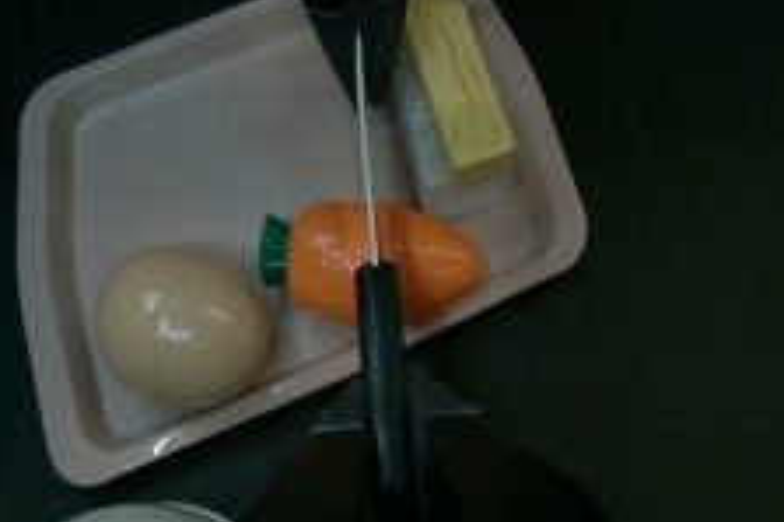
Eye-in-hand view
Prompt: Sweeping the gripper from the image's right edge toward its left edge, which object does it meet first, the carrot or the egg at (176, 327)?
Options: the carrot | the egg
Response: the carrot

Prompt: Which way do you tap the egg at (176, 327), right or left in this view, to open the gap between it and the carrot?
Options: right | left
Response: left

